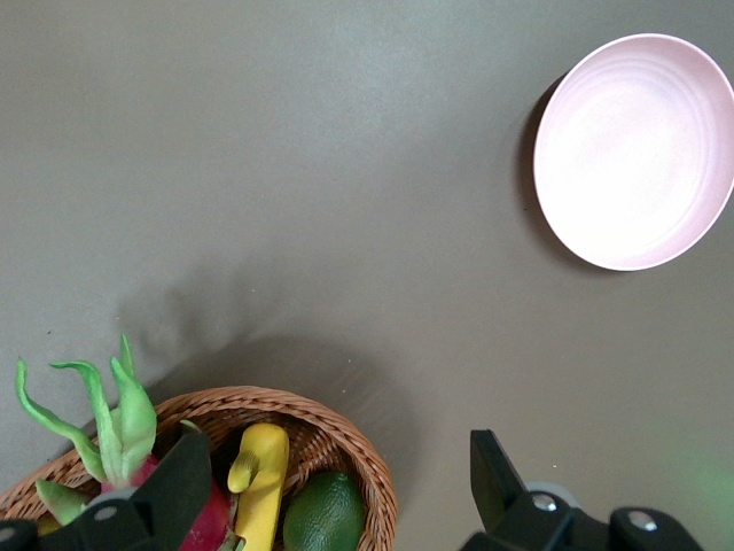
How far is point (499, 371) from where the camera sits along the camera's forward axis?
1.387ft

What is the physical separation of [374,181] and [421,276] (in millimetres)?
92

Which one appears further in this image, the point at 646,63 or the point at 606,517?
the point at 606,517

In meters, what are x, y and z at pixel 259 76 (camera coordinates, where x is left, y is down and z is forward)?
(0.086, -0.157, 0.345)

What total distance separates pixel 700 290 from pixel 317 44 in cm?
43.1

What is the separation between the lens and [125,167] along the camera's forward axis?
343 millimetres

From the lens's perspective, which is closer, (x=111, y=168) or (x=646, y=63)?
(x=111, y=168)

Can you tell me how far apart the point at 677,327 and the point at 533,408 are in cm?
16.8

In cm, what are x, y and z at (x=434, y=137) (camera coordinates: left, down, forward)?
(-5.4, -11.8, 37.4)

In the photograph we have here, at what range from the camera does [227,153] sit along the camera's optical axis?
0.352 meters

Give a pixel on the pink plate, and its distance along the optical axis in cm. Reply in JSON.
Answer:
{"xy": [638, 149], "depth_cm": 39.9}

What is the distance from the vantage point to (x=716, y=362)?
459mm

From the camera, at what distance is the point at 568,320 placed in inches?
16.69

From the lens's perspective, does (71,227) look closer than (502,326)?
Yes

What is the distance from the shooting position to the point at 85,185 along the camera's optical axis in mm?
341

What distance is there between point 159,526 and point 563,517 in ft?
0.325

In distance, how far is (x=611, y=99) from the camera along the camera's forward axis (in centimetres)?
38.7

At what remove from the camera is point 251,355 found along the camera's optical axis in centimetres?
38.5
